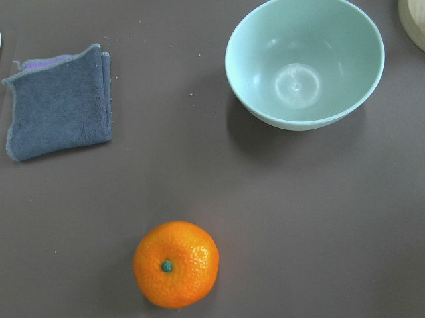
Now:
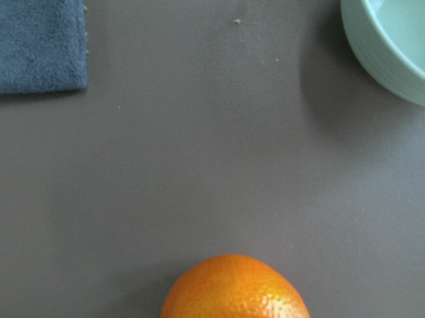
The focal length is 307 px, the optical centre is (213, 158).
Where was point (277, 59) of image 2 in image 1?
[213, 113]
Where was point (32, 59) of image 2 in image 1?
[84, 129]
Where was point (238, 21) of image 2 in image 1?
[191, 95]
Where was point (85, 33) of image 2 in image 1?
[111, 112]
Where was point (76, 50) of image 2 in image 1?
[104, 122]
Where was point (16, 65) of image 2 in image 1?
[77, 132]
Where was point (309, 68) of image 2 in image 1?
[232, 116]
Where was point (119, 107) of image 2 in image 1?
[127, 149]
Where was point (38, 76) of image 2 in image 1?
[87, 137]
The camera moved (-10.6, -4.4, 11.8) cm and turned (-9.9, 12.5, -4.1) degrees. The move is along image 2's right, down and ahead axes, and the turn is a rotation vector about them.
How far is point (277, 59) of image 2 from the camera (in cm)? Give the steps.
In image 1: (213, 113)
Lens distortion: small
With the camera's turn undone = (213, 113) rotated by (9.9, -12.5, 4.1) degrees = (149, 53)
Disparity in x = 149 - 277 = -128 px
Pixels from centre = 149 - 213 = -64 px
Depth = (focal length * move right - pixels from centre * move ahead) / disparity = (307 * (-10.6) - (-64) * 11.8) / (-128) = (-3254.2 - (-755.2)) / (-128) = -2499 / (-128) = 19.5 cm
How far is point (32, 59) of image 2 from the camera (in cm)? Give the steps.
In image 1: (84, 129)
Lens distortion: small
With the camera's turn undone = (84, 129) rotated by (9.9, -12.5, 4.1) degrees = (-6, 53)
Disparity in x = -6 - 32 = -38 px
Pixels from centre = -6 - 213 = -219 px
Depth = (focal length * move right - pixels from centre * move ahead) / disparity = (307 * (-10.6) - (-219) * 11.8) / (-38) = (-3254.2 - (-2584.2)) / (-38) = -670 / (-38) = 17.6 cm
